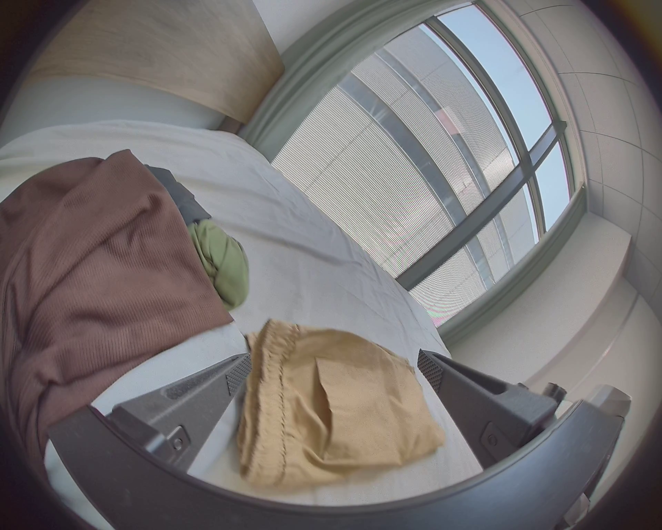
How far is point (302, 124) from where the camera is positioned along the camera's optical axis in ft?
2.850

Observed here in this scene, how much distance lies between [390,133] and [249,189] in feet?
3.166

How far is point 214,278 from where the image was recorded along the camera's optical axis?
0.186 meters

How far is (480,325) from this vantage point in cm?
154.2

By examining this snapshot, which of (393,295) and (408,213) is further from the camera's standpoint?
(408,213)

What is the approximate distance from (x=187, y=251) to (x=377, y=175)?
1136 mm

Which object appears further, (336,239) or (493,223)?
(493,223)

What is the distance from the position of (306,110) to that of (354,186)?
536mm

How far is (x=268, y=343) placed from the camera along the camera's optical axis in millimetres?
174

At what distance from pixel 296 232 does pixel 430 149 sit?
43.06 inches

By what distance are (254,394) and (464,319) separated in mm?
1980

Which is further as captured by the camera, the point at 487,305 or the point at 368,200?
the point at 487,305

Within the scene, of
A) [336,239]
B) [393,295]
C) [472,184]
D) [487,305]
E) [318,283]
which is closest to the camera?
[318,283]

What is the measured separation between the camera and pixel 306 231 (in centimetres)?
58.5

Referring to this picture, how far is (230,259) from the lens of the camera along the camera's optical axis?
204 mm

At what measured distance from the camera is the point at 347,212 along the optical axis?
45.53 inches

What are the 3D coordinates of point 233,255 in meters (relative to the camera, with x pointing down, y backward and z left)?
(-0.013, -0.212, 0.125)

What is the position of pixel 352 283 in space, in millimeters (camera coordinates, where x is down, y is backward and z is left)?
(59, -576, -72)

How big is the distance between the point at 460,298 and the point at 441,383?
6.164 ft

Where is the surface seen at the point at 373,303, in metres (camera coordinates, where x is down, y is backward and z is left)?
(0.130, -0.600, -0.149)

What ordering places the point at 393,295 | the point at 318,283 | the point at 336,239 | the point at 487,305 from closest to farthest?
the point at 318,283
the point at 336,239
the point at 393,295
the point at 487,305

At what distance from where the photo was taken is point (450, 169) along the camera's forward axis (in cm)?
102.4

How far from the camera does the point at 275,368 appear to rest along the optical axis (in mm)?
165
